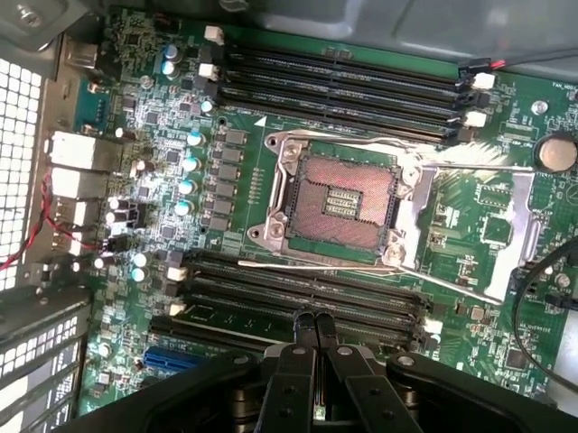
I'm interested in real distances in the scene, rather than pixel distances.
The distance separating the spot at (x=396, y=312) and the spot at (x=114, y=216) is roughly 17.6 centimetres.
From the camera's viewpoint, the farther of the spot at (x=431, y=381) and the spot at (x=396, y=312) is the spot at (x=396, y=312).
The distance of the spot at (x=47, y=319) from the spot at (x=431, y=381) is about 19.2 centimetres.
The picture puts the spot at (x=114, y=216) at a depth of 20.9 centimetres.
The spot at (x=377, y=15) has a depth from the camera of 17.3 centimetres.
